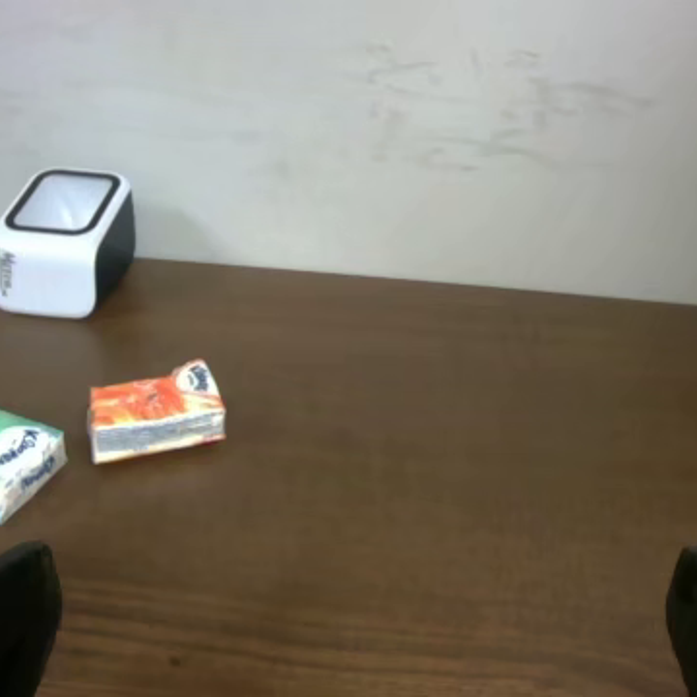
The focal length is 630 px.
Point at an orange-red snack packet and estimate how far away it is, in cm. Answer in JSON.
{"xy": [157, 415], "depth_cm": 35.7}
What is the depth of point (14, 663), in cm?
8.4
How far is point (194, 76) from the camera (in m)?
0.55
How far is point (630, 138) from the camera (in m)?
0.56
